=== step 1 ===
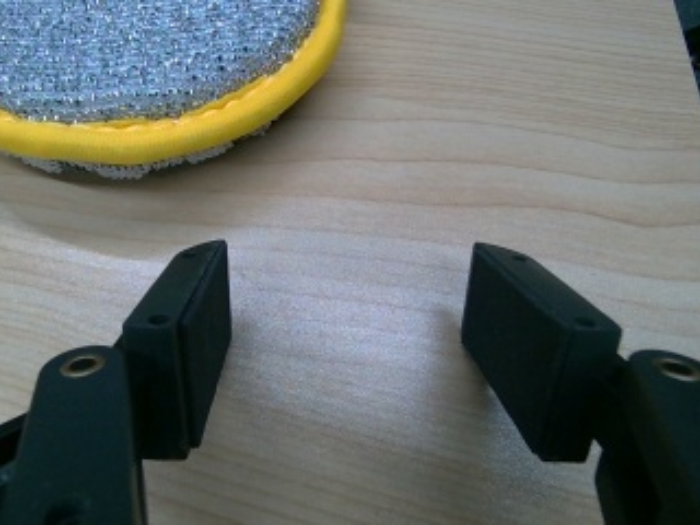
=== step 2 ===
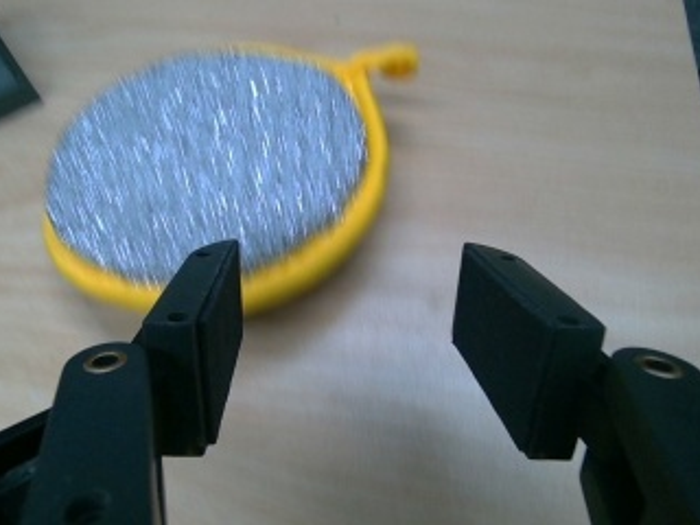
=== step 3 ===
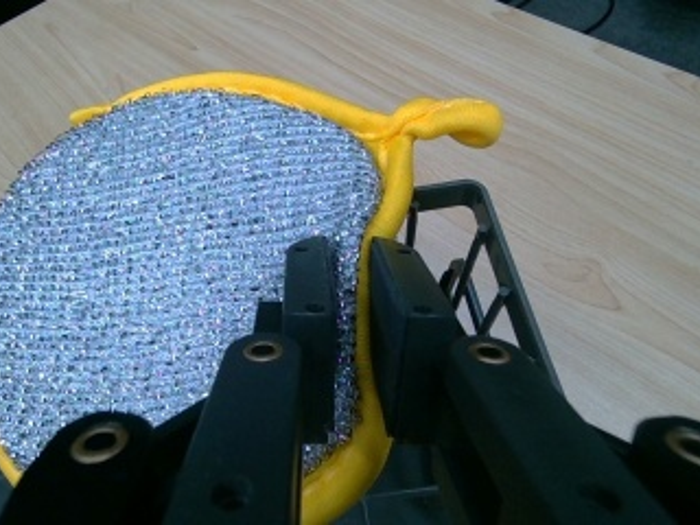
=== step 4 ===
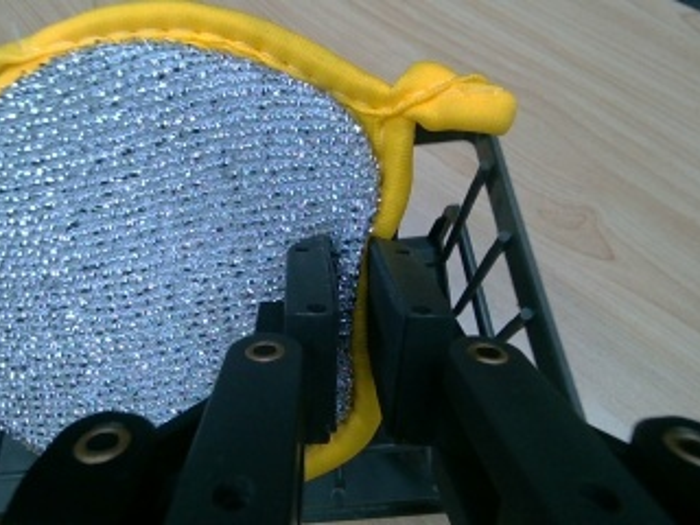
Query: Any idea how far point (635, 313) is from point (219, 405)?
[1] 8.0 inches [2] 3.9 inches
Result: 1
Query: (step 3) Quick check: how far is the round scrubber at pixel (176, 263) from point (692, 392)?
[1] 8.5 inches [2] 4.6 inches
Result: 1
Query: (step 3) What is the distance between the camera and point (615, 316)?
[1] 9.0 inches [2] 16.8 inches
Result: 1
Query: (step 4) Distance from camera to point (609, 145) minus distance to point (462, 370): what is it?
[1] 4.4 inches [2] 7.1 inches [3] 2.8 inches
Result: 2
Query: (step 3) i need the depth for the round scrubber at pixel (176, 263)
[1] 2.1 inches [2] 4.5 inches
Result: 2
